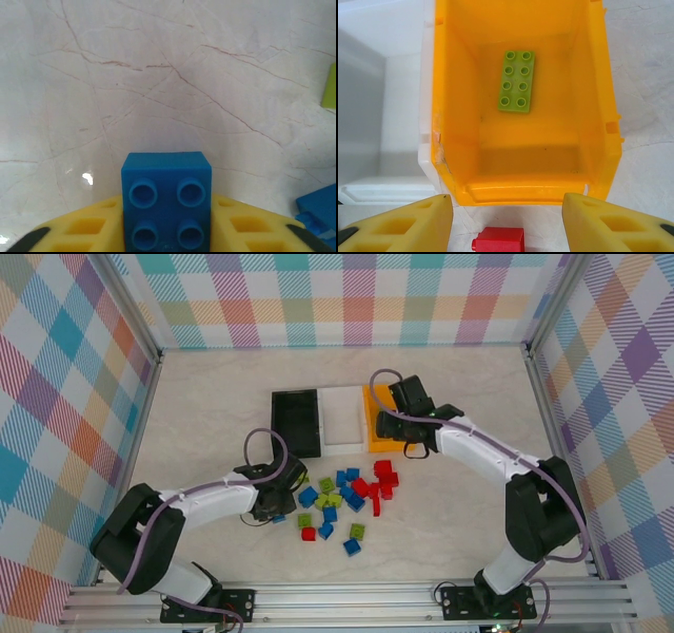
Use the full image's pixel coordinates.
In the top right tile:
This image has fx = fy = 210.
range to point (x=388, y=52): 242 millimeters
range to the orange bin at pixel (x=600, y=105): 127 millimeters
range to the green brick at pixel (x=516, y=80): 206 millimeters
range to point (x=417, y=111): 236 millimeters
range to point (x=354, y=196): 197 millimeters
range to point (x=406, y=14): 189 millimeters
